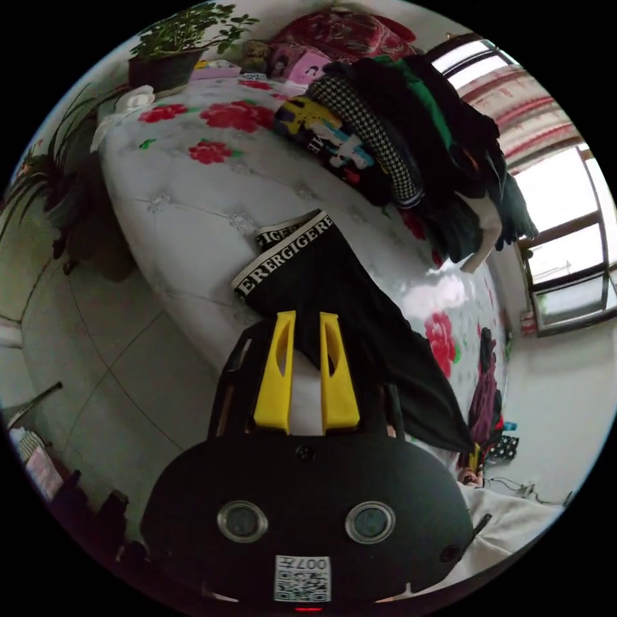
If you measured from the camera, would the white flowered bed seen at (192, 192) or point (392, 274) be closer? The white flowered bed seen at (192, 192).
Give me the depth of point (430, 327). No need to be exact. 44 centimetres.
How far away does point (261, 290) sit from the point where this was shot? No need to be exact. 23 centimetres.
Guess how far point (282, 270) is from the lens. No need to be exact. 24 centimetres.
